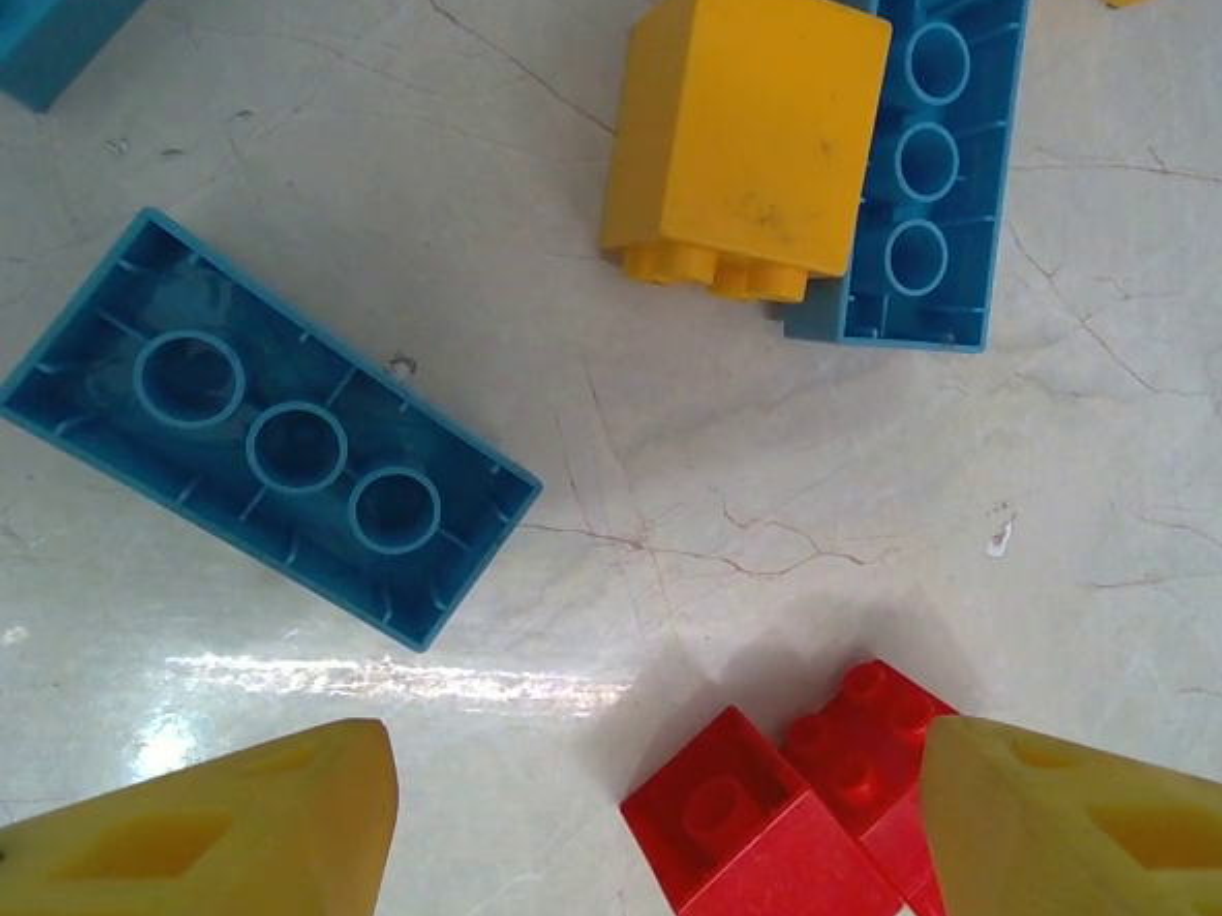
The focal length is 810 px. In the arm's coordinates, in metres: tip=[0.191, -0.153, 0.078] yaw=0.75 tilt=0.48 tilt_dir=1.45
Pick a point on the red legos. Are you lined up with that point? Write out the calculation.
Red legos: at (755, 846)
Going straight down, the gripper lands at: (526, 599)
Gap right in the picture ~ 0.031 m
Gap up in the picture ~ -0.039 m
Picture right, in the arm's axes = (cos(yaw), sin(yaw)) = (cos(0.75), sin(0.75)) = (0.732, 0.682)
Picture up, in the arm's axes = (-sin(yaw), cos(yaw)) = (-0.682, 0.732)
Move = gap right * picture right + gap up * picture up = 0.031 * (0.732, 0.682) + (-0.039) * (-0.682, 0.732) = (0.049, -0.007) m
New position = tip + move = (0.191, -0.153) + (0.049, -0.007) = (0.240, -0.160) m
Distance to move = sqrt(0.049**2 + (-0.007)**2) = 0.049 m
Lined up (within 0.02 m)? 0.049 >= 0.02, so no
